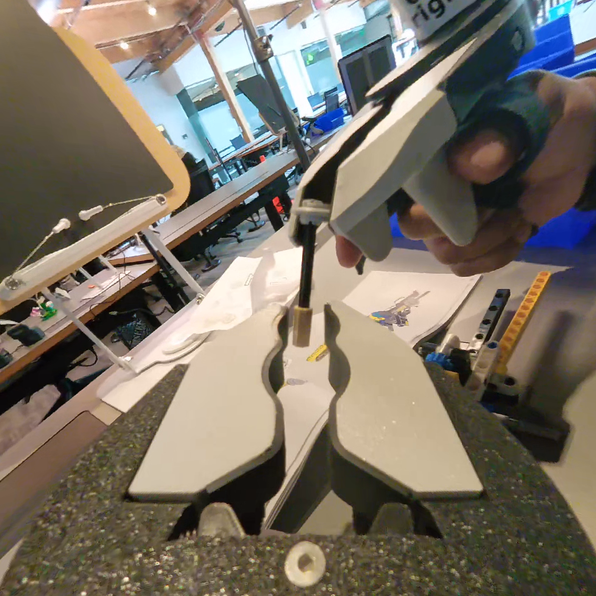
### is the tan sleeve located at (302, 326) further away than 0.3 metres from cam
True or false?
false

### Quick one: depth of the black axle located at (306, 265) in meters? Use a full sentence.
In this image, the depth of the black axle located at (306, 265) is roughly 0.128 metres.

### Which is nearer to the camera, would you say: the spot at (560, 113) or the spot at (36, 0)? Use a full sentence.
Of the spot at (560, 113) and the spot at (36, 0), the camera is closer to the spot at (560, 113).

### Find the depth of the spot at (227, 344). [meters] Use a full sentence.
The range from the camera to the spot at (227, 344) is 0.102 metres.

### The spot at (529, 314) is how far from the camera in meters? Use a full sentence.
The photo places the spot at (529, 314) at a depth of 0.220 metres.

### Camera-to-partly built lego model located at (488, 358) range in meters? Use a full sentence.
The partly built lego model located at (488, 358) lies at roughly 0.182 metres from the camera.

